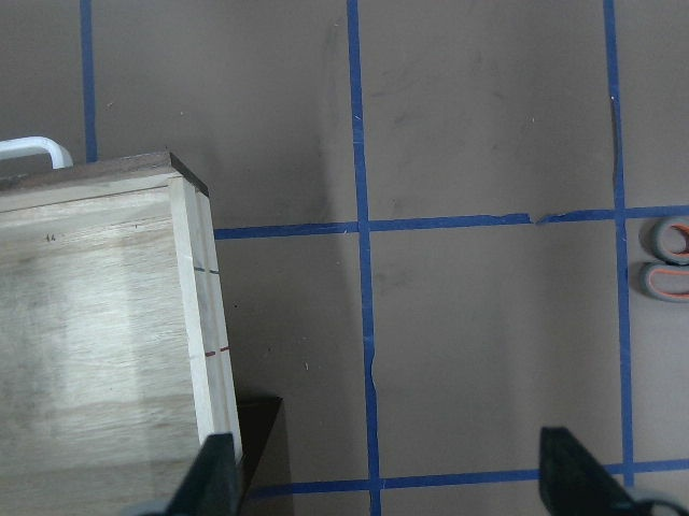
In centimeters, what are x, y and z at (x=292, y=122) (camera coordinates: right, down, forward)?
(-4.9, -12.6, 45.7)

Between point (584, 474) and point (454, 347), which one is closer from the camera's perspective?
point (584, 474)

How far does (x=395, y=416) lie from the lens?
1.512ft

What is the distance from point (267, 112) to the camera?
1.497 ft

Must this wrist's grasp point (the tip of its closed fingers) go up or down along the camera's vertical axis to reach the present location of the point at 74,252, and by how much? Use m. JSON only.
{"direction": "up", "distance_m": 0.063}

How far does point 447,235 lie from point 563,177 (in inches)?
4.74

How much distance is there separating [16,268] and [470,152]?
1.234 ft

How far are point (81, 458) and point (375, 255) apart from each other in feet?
0.905

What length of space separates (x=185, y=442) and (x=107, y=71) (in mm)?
337

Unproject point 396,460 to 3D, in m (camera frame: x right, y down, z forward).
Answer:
(0.047, 0.186, 0.461)

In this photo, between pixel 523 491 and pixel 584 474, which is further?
pixel 523 491

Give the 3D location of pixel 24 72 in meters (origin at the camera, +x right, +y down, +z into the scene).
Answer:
(-0.293, -0.171, 0.453)

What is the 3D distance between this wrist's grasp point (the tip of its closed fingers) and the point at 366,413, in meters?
0.312

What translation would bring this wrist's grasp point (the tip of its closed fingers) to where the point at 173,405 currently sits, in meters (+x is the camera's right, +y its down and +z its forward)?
(-0.127, 0.040, 0.174)

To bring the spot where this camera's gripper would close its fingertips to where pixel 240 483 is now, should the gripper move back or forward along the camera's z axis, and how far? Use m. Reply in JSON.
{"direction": "forward", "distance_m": 0.138}

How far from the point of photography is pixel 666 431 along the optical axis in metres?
0.465

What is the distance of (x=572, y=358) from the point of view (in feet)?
1.519

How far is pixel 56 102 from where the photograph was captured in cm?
45.4

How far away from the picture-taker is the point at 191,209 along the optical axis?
0.312 m

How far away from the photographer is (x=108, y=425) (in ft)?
1.091

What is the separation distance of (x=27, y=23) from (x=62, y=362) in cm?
32.4

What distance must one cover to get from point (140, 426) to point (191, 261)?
0.125 metres

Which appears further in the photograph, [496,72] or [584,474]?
[496,72]

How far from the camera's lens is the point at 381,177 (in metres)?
0.458

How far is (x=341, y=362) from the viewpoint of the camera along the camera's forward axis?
46.0cm
